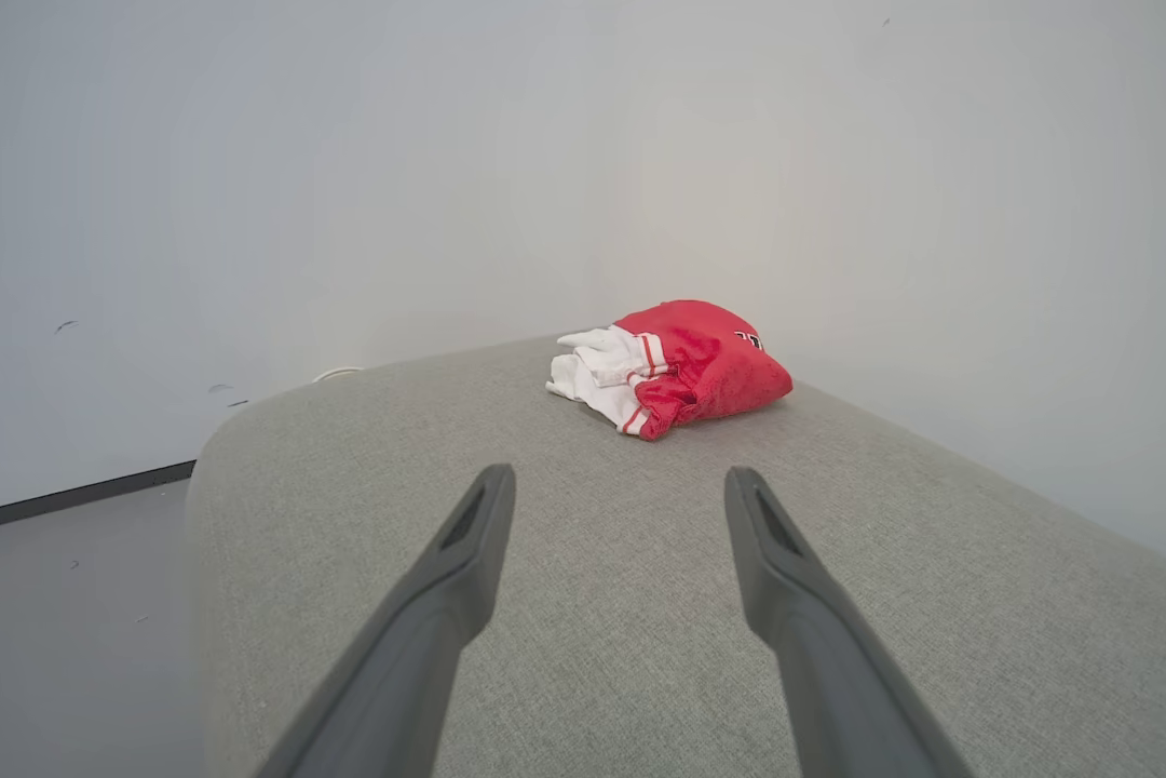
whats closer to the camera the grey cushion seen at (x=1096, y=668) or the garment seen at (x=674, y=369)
The grey cushion.

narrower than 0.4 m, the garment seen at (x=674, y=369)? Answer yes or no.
Yes.

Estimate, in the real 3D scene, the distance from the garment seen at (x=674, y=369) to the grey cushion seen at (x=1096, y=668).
About 29.5 cm.

